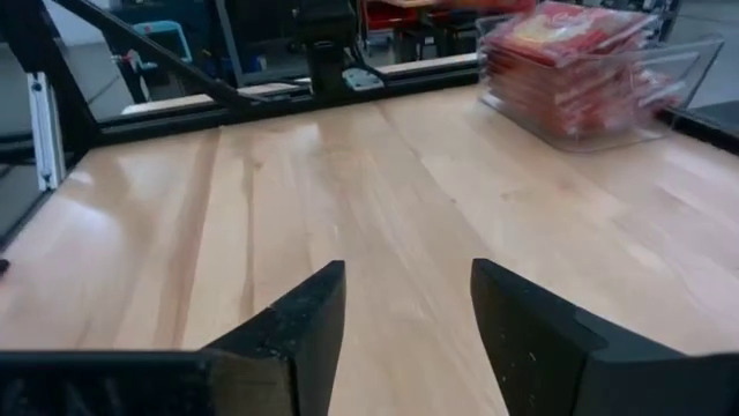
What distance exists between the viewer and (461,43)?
8.915 ft

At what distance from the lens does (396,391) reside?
0.21 meters

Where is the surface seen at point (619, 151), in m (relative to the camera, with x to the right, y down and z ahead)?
(0.269, -0.064, 0.405)

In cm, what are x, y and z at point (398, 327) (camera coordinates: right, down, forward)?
(1.7, 7.6, 24.4)

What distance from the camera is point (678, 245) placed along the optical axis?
28.3cm

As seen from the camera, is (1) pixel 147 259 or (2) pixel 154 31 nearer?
(1) pixel 147 259

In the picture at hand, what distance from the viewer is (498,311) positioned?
88 mm

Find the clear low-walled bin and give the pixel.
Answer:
(681,72)

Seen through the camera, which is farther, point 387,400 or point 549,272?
point 549,272

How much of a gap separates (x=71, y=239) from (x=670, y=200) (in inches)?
21.66

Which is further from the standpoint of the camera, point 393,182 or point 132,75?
point 132,75

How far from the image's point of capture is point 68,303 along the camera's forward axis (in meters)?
0.28

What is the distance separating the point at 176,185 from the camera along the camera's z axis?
420mm

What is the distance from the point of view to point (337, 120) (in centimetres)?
54.0

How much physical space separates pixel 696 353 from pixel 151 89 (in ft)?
9.20

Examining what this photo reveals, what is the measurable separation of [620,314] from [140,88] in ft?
9.15

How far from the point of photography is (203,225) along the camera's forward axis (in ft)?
1.16

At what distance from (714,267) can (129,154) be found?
2.063ft
